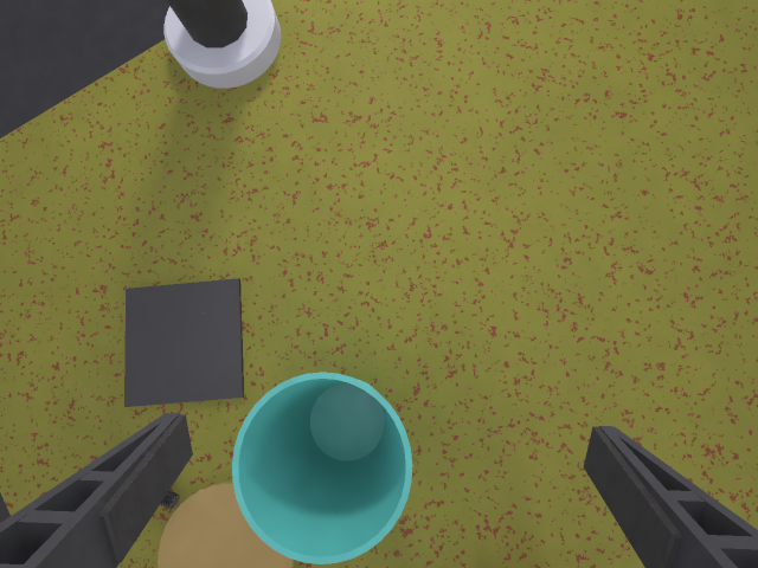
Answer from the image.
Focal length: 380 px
Estimate the distance between the fingertips and the cup @ (322, 468). approx. 16.7 cm
I need the approach-axis distance from the fingertips to the tile @ (184, 343). approx. 16.4 cm
Can you confirm the coaster @ (214, 535) lies to the right of the end effector? Write 1 for yes and 0 for no. 0
Work out how much the end effector should move sideways and vertically to point at the spot at (219, 207). left by 13.4 cm / up by 3.5 cm
Determine if the end effector, advanced 15 cm along its pointing direction, would still be short of the coaster @ (214, 535). Write 1 for yes and 0 for no. 0
